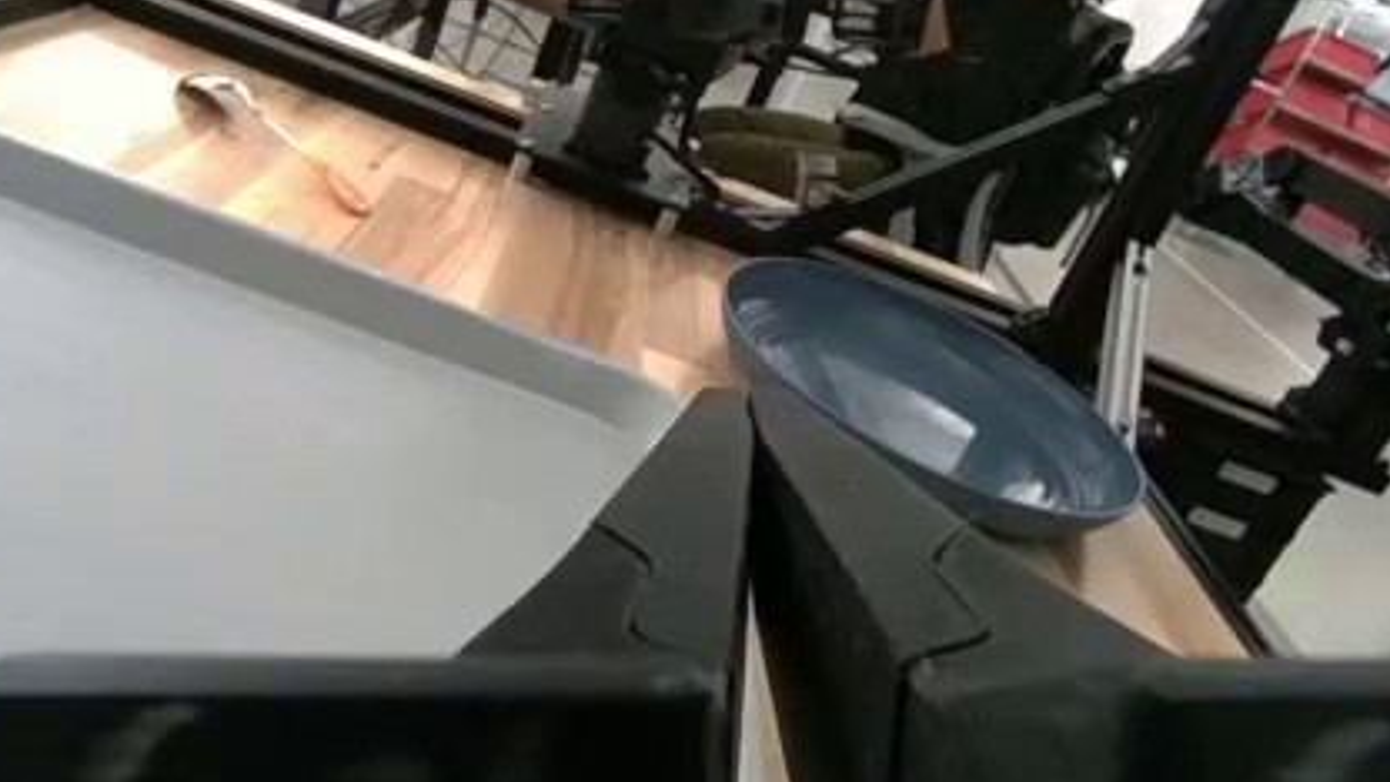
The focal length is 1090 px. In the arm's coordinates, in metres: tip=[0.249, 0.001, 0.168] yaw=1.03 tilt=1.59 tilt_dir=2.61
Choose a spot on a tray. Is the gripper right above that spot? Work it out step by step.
Tray: pixel (5, 412)
Spot straight below the gripper: below the image
Offset right in the image ≈ -0.169 m
Offset up in the image ≈ 0.211 m
Image right, in the arm's axes = (cos(yaw), sin(yaw)) = (cos(1.03), sin(1.03)) = (0.515, 0.857)
Image up, in the arm's axes = (-sin(yaw), cos(yaw)) = (-0.857, 0.515)
Move = offset right × image right + offset up × image up = -0.169 × (0.515, 0.857) + 0.211 × (-0.857, 0.515) = (-0.268, -0.036) m
New position = tip + move = (0.249, 0.001) + (-0.268, -0.036) = (-0.019, -0.035) m
Distance to move = √((-0.268)² + (-0.036)²) = 0.270 m
Lined up (within 0.02 m)? 0.270 ≥ 0.02, so no
